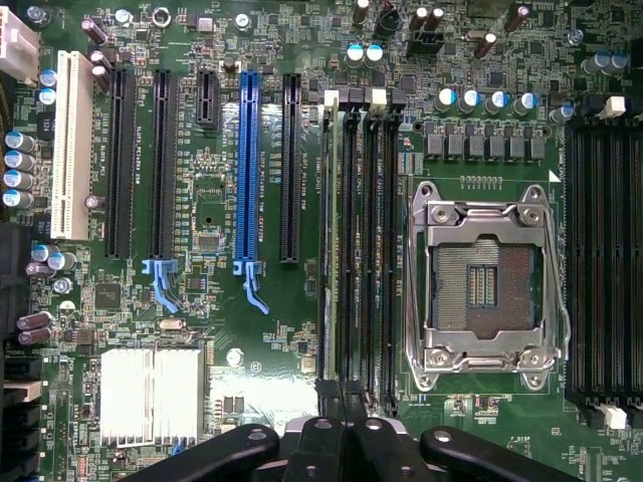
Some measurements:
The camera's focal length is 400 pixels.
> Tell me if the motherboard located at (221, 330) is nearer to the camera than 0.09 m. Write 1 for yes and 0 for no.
0
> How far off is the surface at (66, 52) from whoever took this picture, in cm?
18.0 cm
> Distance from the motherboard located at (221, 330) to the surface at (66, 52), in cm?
14.8 cm
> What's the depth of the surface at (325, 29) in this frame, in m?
0.200 m
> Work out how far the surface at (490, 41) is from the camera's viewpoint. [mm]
190 mm
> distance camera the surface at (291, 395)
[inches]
7.6 in
